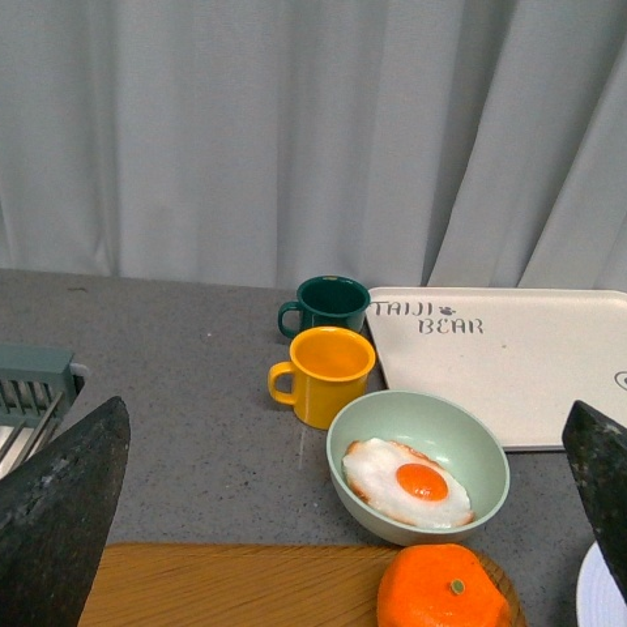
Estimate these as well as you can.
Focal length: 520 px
Question: Is the orange higher or lower than the gripper's aim point in the wrist camera, and by what distance? Tell me briefly.
Answer: You need 8.1 inches down.

Question: So is the orange left of the fingers, or right of them? Tell me briefly.
Answer: right

Question: How far must I push the gripper forward so the fingertips line up with the orange? Tell me briefly.
Answer: About 3.8 inches along the axis.

